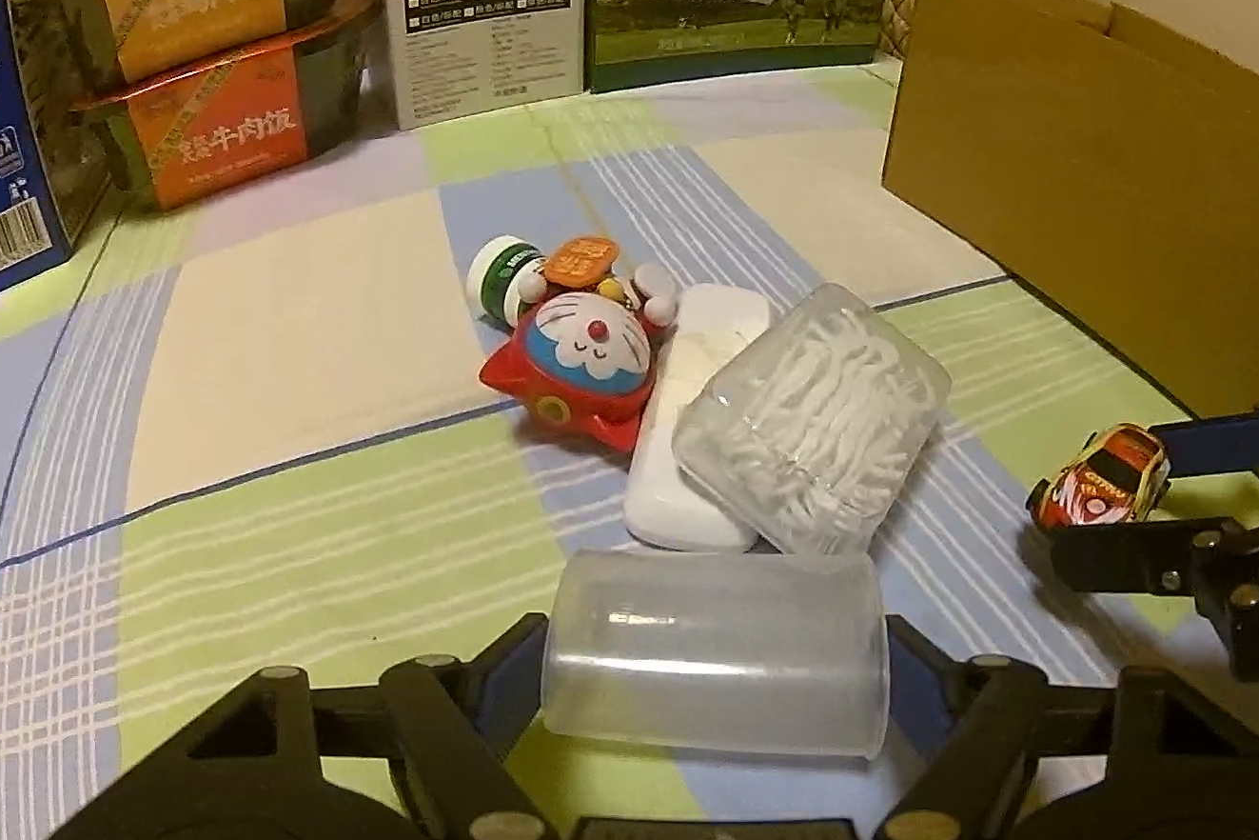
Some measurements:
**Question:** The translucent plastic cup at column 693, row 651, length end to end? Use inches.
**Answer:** It's 2.6 inches long.

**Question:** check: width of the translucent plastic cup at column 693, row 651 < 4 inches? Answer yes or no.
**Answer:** Yes.

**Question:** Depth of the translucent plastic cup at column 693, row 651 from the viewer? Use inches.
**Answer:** Roughly 5.2 inches from the viewpoint.

